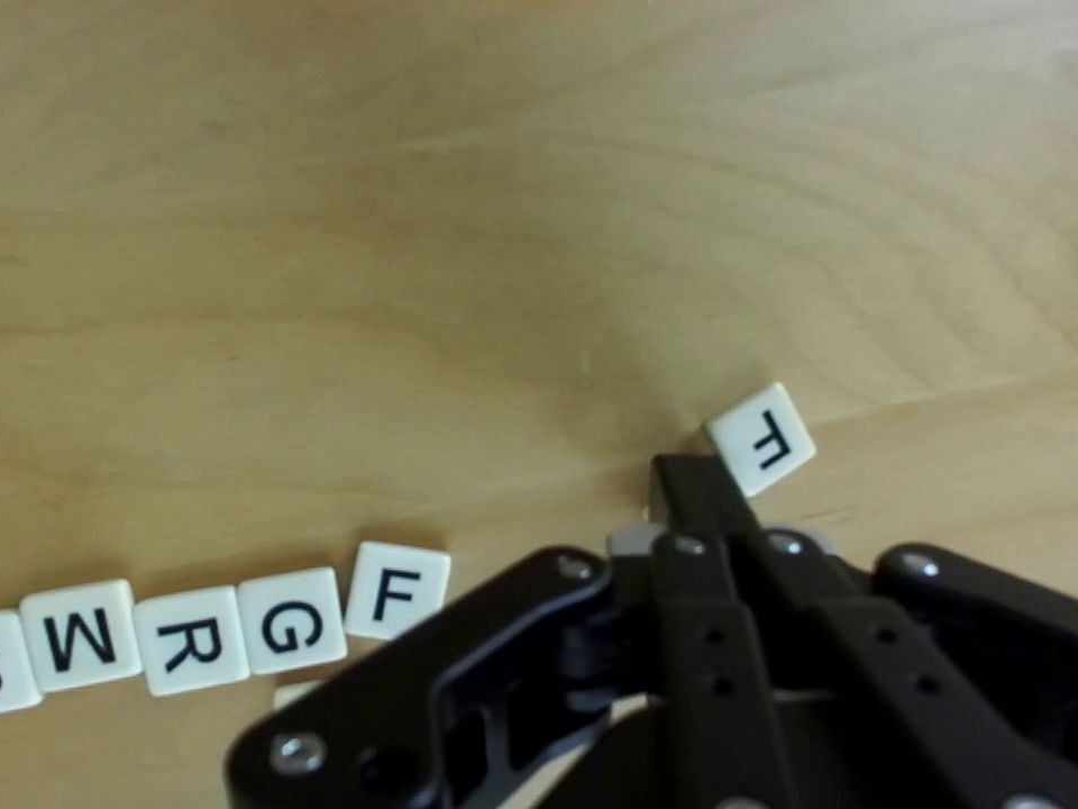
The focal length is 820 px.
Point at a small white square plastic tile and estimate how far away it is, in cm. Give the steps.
Pixel: (78, 627)
Edge pixels: (73, 586), (89, 684)
Span in the image = sqrt((89 - 73)^2 + (684 - 586)^2) = 99 px
Real span ≈ 1.9 cm
Depth = focal length * real span / span in the image = 820 * 1.9 / 99 = 15.7 cm
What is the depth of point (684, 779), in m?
0.073
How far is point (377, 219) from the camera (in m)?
0.157
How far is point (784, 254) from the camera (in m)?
0.174
